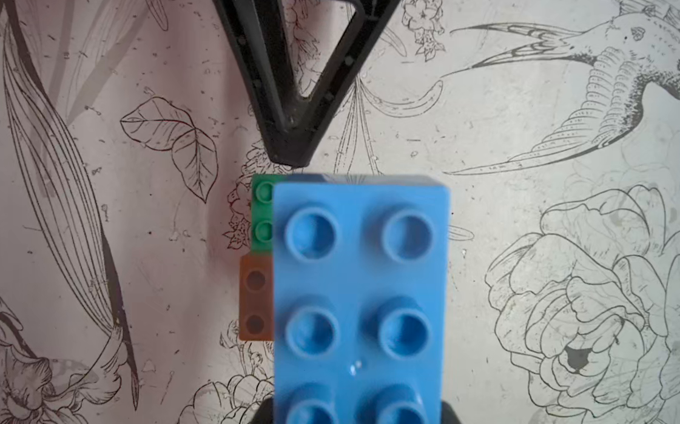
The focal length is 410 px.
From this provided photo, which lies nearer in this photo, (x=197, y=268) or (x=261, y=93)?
(x=261, y=93)

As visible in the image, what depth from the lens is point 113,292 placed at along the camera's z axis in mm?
250

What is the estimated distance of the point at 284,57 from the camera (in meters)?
0.164

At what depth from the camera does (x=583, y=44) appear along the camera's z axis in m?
0.240

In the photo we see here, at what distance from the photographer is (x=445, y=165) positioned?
0.802ft

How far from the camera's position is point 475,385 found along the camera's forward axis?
0.818 ft

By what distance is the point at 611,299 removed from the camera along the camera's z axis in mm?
246

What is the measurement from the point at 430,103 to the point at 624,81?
0.400 feet

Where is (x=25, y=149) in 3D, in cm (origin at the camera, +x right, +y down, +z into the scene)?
(-18.4, -3.5, 24.7)

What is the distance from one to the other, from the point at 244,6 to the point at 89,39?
16.6 cm

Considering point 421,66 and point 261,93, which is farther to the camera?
point 421,66

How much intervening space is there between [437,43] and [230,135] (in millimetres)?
135

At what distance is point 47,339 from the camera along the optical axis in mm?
251

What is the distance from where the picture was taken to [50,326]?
25.1cm

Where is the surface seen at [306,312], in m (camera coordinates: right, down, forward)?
(-0.006, 0.017, 0.076)

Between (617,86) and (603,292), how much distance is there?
0.392 feet

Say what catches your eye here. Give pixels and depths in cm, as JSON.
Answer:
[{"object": "long blue brick", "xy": [358, 339], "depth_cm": 7.9}]

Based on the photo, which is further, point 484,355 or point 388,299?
point 484,355
